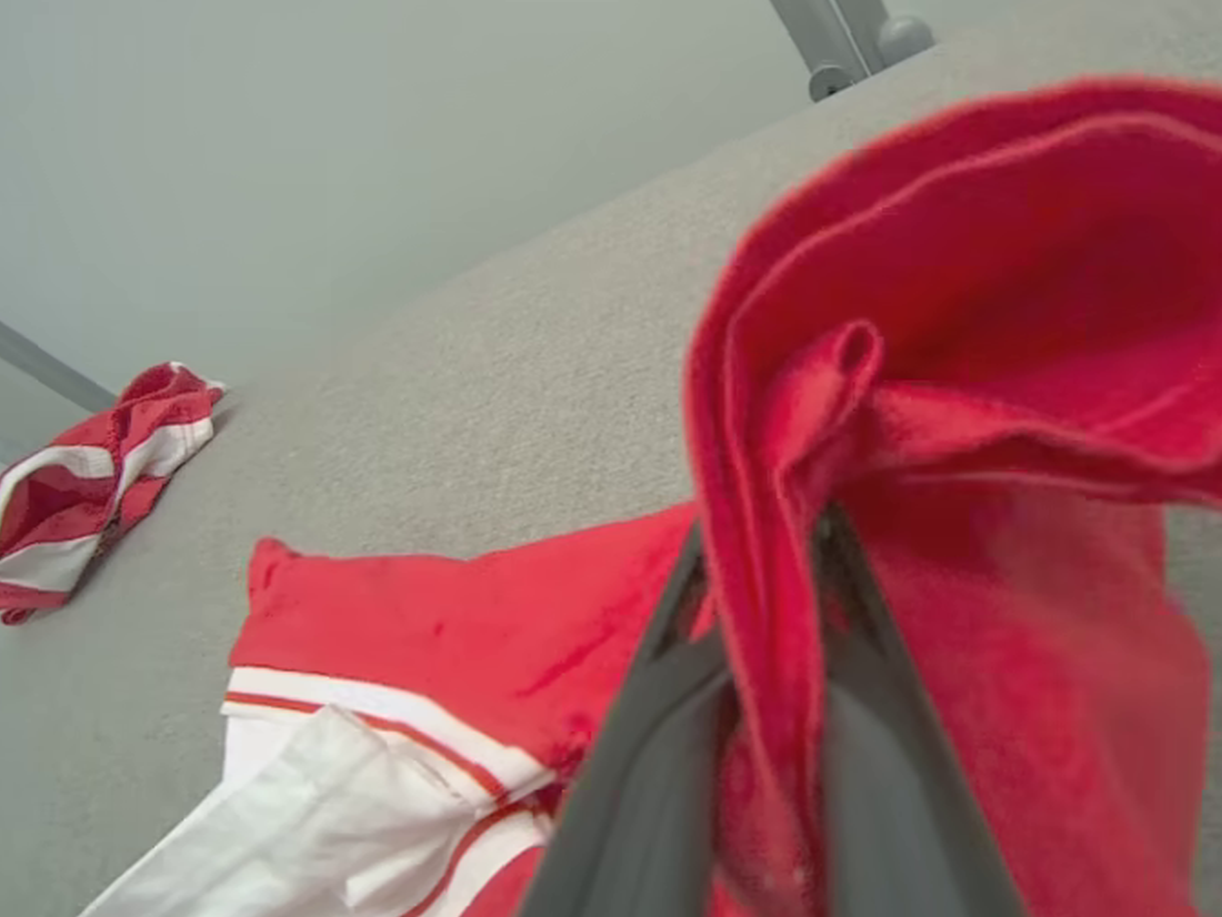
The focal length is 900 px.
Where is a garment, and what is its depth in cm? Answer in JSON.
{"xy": [77, 493], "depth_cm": 51.9}
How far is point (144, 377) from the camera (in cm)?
61.4
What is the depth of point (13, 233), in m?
0.842
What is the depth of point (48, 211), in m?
0.816
